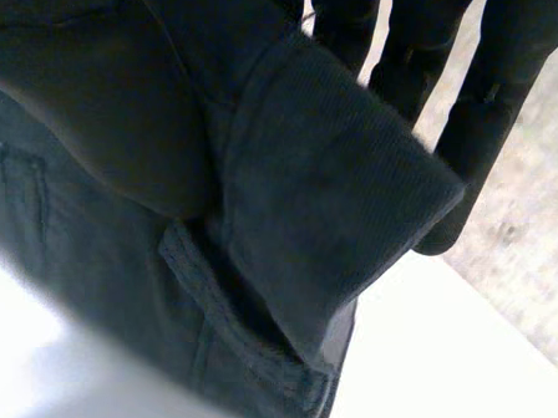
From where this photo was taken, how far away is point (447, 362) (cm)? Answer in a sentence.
Point (447, 362) lies at roughly 34.0 cm from the camera.

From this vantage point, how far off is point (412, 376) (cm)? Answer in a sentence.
Looking through the camera, point (412, 376) is about 28.7 cm away.

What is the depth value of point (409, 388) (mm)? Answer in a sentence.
The depth of point (409, 388) is 273 mm.

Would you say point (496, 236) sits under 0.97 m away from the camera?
yep

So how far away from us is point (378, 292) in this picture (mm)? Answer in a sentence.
The estimated depth of point (378, 292) from the camera is 357 mm.

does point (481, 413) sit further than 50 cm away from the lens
nope

